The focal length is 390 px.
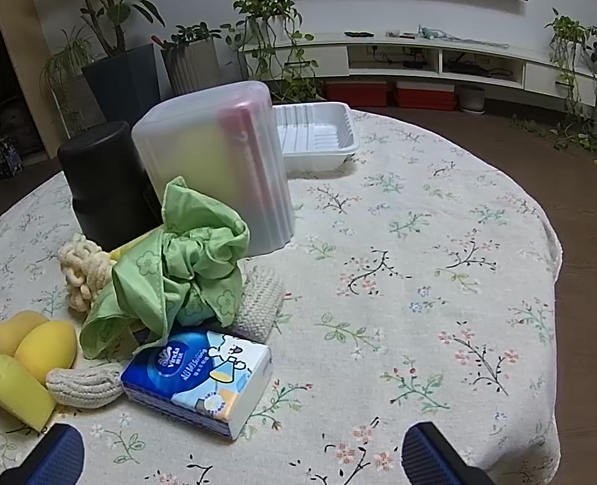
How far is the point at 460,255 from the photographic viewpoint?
29.7 cm

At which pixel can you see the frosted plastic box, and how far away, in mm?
(215, 162), 270 mm

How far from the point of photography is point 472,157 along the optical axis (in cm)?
44.5

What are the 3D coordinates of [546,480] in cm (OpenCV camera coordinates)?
(22.8, 18.7, 23.9)

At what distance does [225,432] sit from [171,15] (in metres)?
2.278

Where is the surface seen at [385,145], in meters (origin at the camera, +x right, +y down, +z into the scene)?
(0.111, -0.125, 0.475)

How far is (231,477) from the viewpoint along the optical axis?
0.165 meters

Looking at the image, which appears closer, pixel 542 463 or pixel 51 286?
pixel 542 463

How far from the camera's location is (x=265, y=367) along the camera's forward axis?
20.4cm

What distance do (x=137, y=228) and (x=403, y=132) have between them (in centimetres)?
37.4

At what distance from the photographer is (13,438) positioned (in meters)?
0.178

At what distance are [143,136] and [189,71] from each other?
1.779 meters

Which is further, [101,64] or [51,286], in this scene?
[101,64]

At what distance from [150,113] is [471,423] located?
0.316m

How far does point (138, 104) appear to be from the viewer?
1.897 metres

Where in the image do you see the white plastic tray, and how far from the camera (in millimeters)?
(317, 136), 512 millimeters

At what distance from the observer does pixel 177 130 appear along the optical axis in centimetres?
25.8

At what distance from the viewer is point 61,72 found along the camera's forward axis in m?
1.923

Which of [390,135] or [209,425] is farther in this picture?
[390,135]
